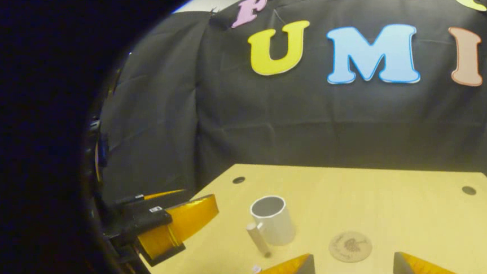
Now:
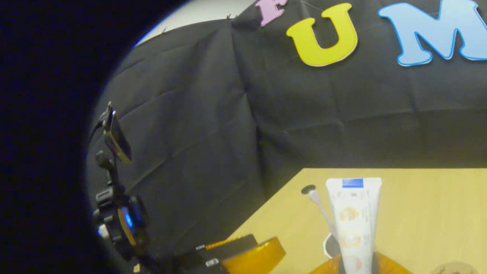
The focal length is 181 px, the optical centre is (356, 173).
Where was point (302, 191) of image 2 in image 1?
[234, 181]
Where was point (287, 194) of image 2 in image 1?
[220, 183]
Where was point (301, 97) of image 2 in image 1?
[242, 100]
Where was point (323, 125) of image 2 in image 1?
[256, 127]
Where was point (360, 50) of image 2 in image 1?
[301, 65]
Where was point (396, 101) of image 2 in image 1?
[318, 112]
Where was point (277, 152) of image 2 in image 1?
[212, 148]
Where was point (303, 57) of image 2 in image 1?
[253, 64]
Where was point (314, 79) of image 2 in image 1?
[257, 86]
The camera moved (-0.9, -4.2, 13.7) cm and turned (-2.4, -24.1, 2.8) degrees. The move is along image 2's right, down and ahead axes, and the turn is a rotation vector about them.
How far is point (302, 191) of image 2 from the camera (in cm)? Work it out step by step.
Same point in image 1: (234, 181)
Lens distortion: too large to triangulate
Depth by eye ~ 61.5 cm
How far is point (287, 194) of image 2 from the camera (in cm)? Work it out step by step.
Same point in image 1: (220, 183)
Lens distortion: too large to triangulate
Depth by eye ~ 62.3 cm
